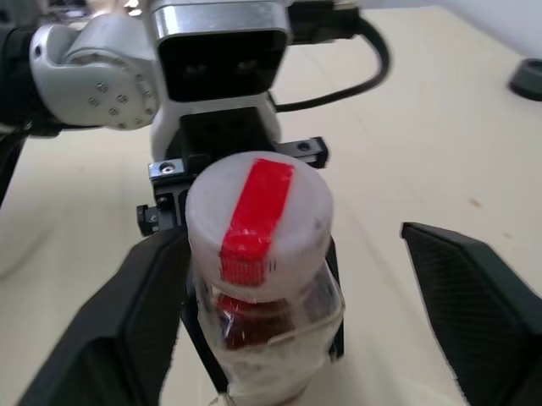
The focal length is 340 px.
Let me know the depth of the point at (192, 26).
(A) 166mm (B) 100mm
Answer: B
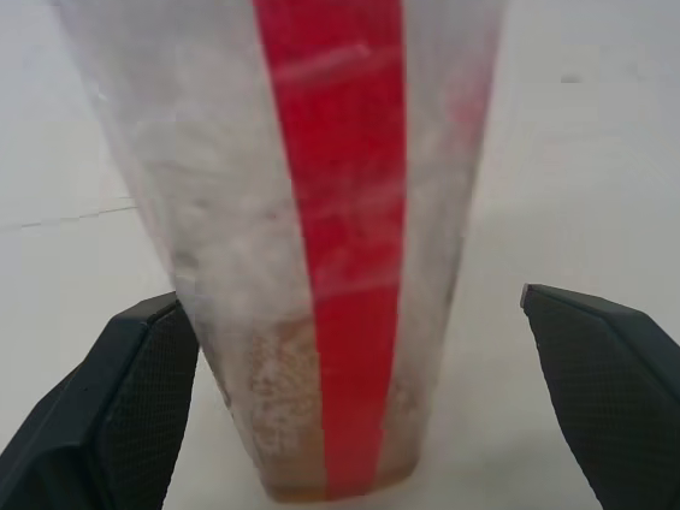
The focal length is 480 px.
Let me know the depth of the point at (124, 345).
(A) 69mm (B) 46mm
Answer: A
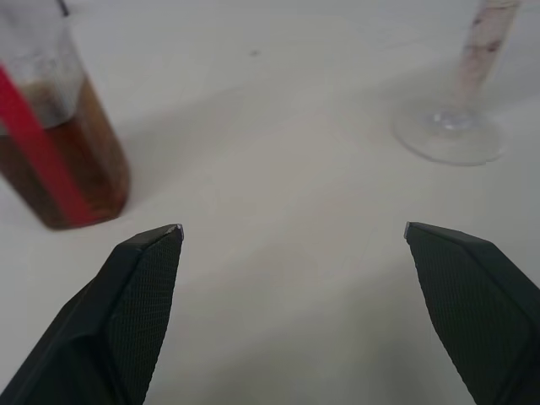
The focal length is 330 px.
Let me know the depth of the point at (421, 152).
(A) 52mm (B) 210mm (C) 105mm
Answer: B
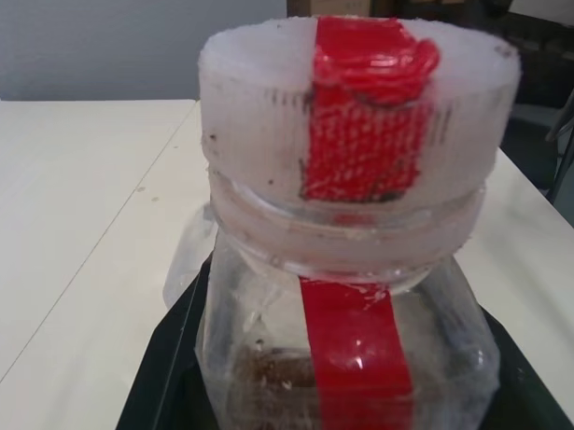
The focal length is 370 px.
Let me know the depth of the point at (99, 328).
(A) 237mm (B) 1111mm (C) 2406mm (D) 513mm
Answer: A
